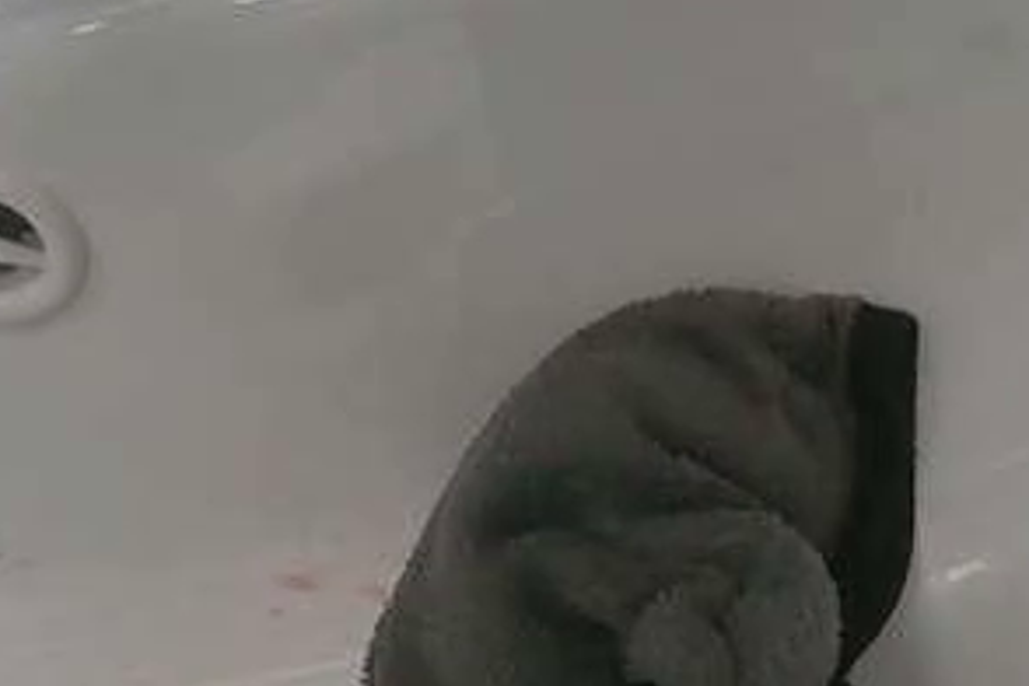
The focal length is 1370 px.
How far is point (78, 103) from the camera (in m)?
0.18
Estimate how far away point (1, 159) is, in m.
0.19
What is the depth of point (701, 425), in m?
0.20
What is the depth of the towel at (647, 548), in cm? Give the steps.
Real size ≈ 7.6 cm
Endpoints: (425, 530), (906, 570)
Apparent size = √((906 - 425)² + (570 - 530)²) = 483 px
Distance from the camera = focal length × real size / apparent size = 1370 × 7.6 / 483 = 21.6 cm
